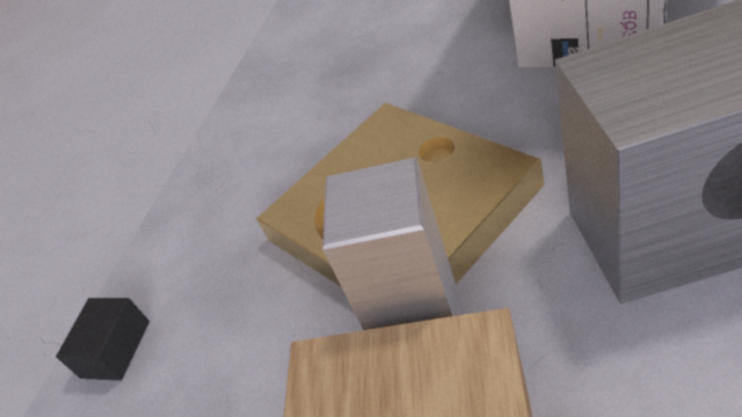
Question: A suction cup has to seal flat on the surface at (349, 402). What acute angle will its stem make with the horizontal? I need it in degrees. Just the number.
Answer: 90

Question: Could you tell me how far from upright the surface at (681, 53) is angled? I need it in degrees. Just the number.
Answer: 90

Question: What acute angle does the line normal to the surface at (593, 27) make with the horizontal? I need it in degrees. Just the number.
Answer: 0

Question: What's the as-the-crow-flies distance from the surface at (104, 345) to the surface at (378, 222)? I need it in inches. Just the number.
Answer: 5.5

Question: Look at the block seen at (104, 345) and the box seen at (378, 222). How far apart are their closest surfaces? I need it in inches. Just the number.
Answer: 4.2

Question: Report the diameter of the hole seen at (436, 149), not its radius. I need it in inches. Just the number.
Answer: 0.6

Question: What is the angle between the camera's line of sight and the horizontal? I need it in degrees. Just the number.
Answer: 44

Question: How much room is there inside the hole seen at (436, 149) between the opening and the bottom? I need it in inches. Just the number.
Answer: 0.2

